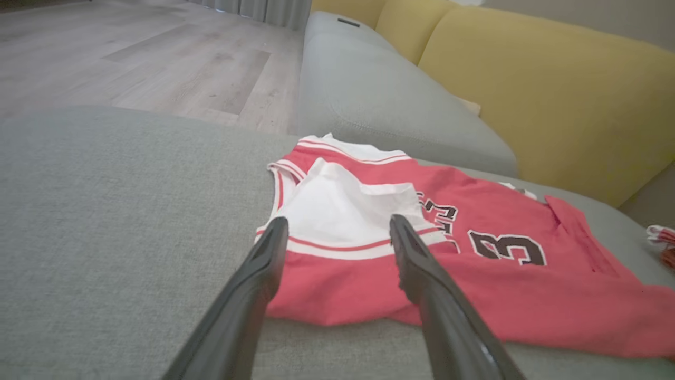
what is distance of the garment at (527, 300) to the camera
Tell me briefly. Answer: The camera sees the garment at (527, 300) at a depth of 202mm.
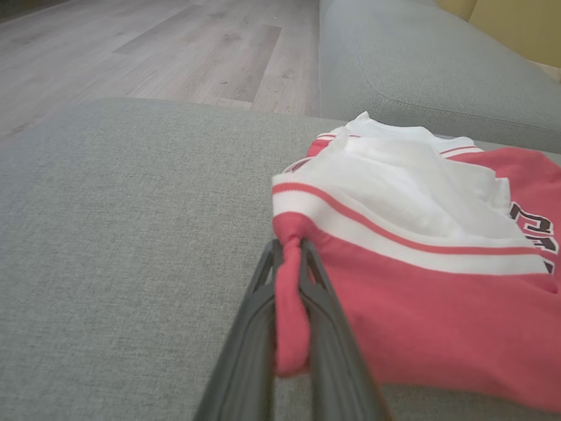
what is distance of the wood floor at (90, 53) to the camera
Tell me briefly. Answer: The camera sees the wood floor at (90, 53) at a depth of 1339mm.
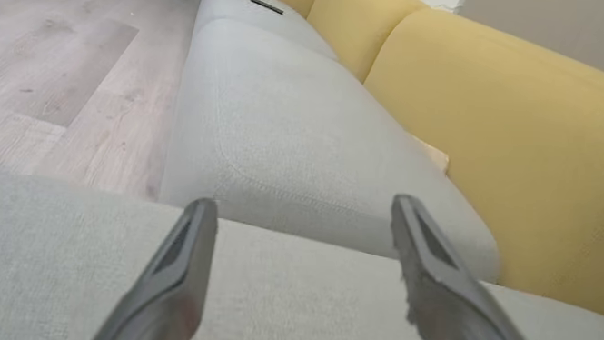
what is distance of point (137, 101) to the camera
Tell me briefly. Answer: The camera sees point (137, 101) at a depth of 1468mm.
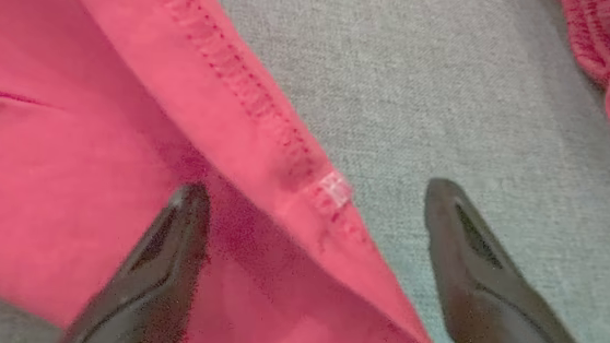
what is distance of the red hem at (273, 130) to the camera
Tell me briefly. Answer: The camera sees the red hem at (273, 130) at a depth of 95mm.
